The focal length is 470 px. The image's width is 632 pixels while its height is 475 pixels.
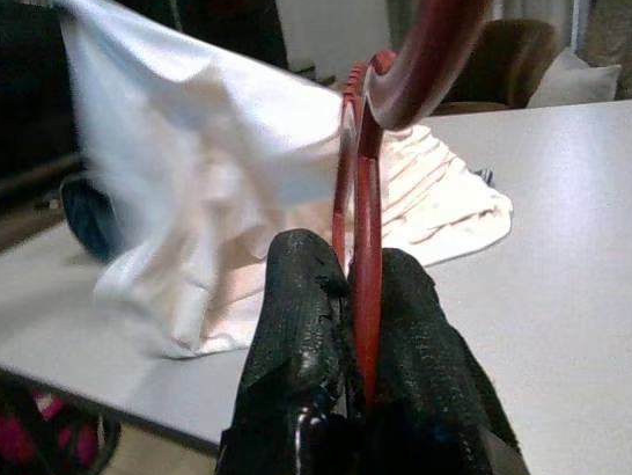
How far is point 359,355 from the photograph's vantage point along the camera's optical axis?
6.5 centimetres

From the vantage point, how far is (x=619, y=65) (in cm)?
118.7

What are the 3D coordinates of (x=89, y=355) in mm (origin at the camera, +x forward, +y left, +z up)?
(381, 184, -96)

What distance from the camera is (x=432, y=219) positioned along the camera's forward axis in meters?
0.43

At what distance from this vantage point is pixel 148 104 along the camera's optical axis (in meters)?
0.25

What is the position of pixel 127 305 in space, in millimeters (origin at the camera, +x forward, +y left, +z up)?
(315, 127, -46)

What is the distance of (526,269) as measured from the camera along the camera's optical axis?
0.36 m

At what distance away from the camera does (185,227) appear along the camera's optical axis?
0.28 metres

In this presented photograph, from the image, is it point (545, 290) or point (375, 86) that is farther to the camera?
point (545, 290)

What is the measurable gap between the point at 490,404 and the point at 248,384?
3.1 centimetres

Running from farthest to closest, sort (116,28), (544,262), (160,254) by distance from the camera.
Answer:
(544,262) → (160,254) → (116,28)

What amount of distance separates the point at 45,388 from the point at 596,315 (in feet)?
1.31

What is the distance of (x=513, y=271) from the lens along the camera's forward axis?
1.192ft

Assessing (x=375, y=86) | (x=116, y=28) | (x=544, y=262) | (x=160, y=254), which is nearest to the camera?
(x=375, y=86)

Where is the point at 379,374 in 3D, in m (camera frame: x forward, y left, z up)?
(0.063, -0.008, -0.018)

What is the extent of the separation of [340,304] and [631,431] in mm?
232

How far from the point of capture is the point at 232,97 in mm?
233

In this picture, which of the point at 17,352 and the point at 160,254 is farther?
the point at 17,352

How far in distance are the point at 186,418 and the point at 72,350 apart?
0.525 feet

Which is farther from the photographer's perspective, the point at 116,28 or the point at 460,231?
the point at 460,231

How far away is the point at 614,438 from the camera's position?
22.9cm

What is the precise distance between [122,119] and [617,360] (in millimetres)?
305
